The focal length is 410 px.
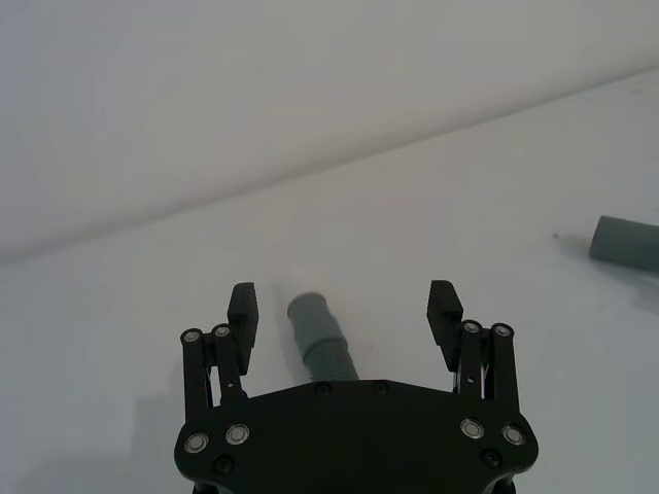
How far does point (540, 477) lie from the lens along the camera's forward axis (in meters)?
0.20

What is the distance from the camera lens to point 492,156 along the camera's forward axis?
40.7 centimetres

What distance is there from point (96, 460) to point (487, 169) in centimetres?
38.1

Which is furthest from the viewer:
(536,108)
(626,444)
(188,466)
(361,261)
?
(536,108)

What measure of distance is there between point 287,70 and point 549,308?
293 millimetres

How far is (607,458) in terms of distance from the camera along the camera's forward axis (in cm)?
20.5

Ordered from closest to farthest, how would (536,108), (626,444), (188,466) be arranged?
(188,466), (626,444), (536,108)

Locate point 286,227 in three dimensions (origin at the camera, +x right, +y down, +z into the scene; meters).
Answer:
(-0.035, -0.018, 0.345)

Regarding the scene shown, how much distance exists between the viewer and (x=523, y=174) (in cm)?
38.4

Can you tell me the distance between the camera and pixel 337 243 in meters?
0.32

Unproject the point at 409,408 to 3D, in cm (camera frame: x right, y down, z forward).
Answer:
(2.3, 4.5, 11.4)

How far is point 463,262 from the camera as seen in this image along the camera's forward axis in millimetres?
301

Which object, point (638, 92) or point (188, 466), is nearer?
point (188, 466)

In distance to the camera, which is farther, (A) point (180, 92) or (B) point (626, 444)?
(A) point (180, 92)

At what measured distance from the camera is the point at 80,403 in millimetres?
248

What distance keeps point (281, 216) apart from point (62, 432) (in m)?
0.22

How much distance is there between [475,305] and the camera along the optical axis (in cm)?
27.3

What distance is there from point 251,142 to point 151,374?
0.774 ft

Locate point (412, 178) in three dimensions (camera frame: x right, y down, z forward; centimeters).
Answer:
(7.9, -6.6, 38.4)

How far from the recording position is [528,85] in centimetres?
49.0

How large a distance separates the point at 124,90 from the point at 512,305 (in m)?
0.34

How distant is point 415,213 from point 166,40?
0.24 metres

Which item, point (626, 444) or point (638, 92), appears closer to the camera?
point (626, 444)
